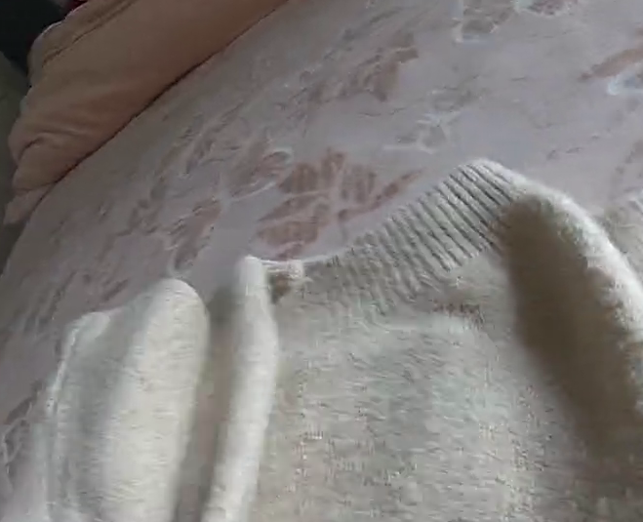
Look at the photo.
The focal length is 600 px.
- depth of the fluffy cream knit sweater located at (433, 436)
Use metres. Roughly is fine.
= 0.18
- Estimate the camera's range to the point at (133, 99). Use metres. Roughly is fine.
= 1.02
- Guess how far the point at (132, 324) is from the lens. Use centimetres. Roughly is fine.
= 28
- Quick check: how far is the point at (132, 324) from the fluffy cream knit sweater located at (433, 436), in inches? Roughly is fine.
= 6
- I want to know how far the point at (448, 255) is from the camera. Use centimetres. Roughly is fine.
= 24
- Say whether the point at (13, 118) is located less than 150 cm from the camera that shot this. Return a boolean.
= false
